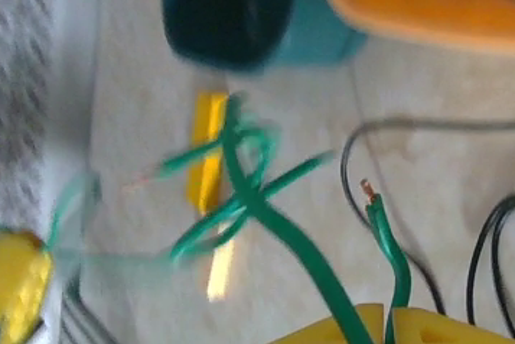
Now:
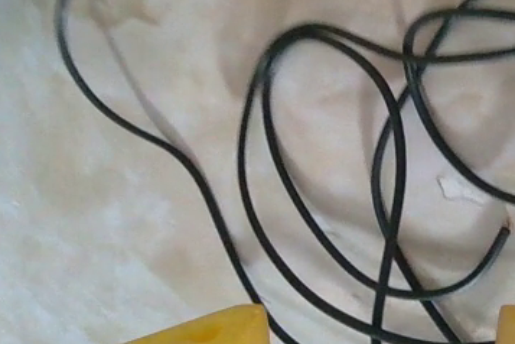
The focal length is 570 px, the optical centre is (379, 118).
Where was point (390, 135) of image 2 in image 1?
out of view
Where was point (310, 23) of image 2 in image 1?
out of view
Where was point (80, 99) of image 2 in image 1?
[349, 204]
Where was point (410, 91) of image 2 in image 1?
out of view
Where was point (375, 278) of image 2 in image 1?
out of view
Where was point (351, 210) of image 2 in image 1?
out of view
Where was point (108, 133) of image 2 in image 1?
[368, 236]
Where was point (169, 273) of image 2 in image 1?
out of view
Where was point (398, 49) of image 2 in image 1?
out of view
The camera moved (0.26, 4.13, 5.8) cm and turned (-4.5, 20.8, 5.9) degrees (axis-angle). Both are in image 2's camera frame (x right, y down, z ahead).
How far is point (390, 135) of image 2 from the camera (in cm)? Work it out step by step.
Same point in image 1: out of view, so can't triangulate
Estimated depth ≈ 18.9 cm
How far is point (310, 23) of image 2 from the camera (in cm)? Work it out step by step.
Same point in image 1: out of view, so can't triangulate
Estimated depth ≈ 19.5 cm
